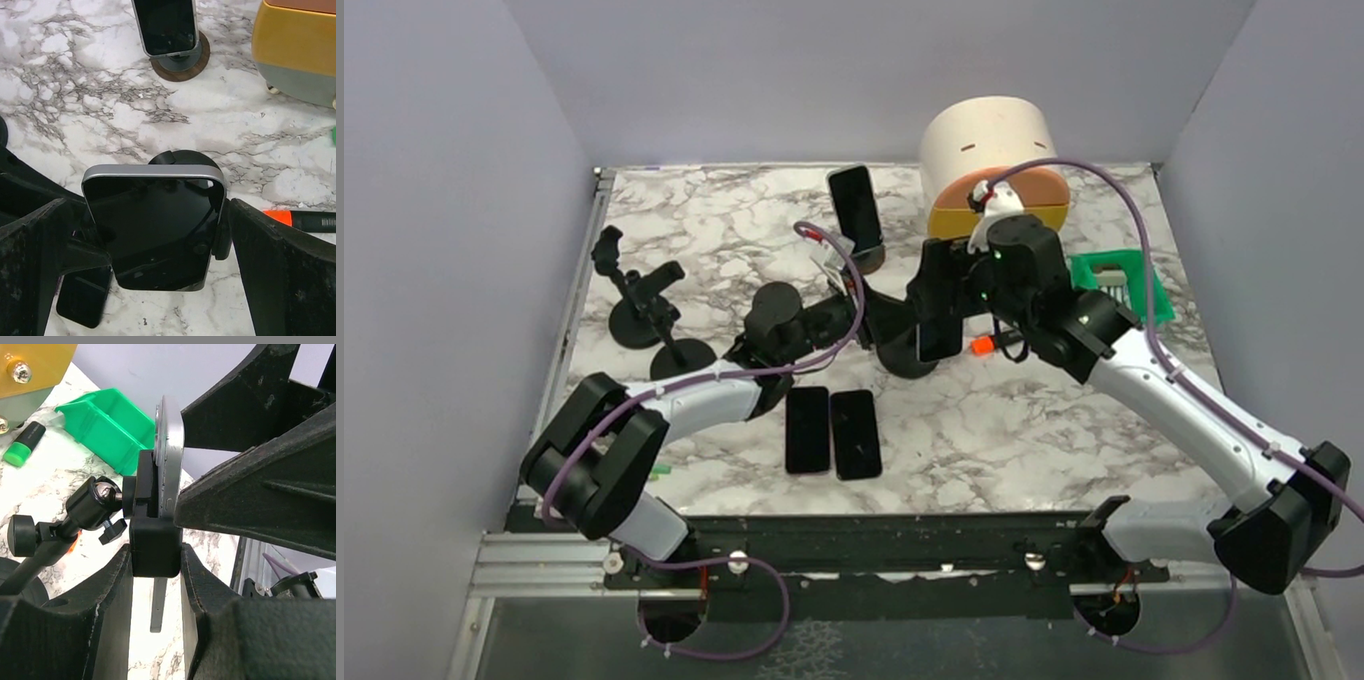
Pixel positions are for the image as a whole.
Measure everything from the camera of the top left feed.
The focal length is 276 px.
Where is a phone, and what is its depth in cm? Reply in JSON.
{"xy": [153, 231], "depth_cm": 15.7}
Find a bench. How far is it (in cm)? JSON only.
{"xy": [73, 91], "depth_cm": 46.5}
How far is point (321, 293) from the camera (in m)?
0.063
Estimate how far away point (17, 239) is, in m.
0.093
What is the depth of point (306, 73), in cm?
29.6
